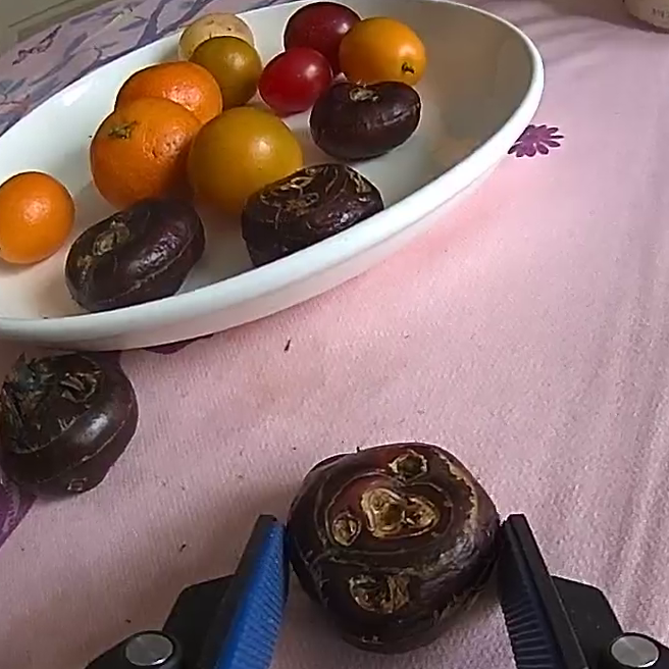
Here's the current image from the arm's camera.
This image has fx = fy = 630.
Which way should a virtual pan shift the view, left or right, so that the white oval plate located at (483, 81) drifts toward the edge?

left

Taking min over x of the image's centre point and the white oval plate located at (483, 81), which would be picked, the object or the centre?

the centre

